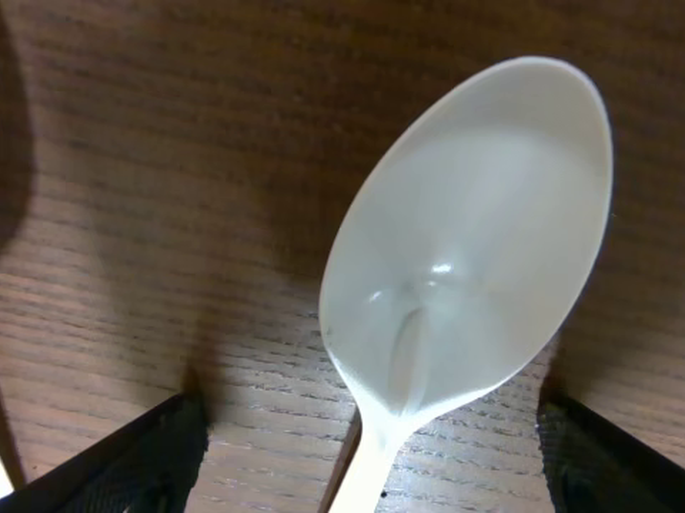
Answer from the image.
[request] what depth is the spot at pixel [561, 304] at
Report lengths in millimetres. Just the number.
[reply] 70
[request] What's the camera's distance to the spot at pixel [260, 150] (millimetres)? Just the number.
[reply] 73
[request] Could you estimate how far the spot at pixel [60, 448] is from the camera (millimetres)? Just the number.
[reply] 105
